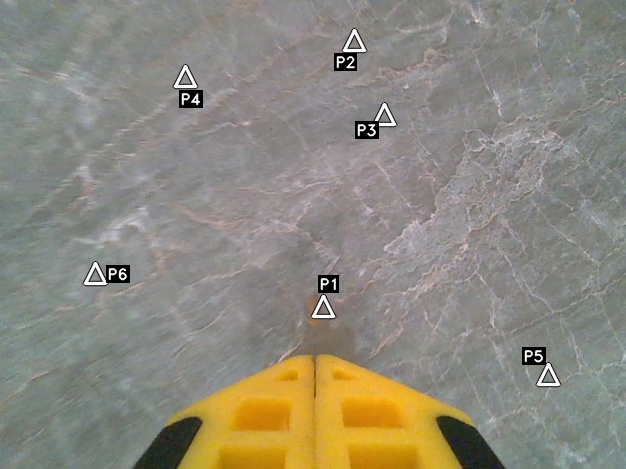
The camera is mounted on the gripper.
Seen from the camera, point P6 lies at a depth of 17 cm.
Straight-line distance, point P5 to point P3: 14 cm.
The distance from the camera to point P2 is 18 cm.
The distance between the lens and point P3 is 17 cm.
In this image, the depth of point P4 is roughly 17 cm.
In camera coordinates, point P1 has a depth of 17 cm.
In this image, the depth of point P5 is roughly 17 cm.
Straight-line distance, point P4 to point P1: 12 cm.
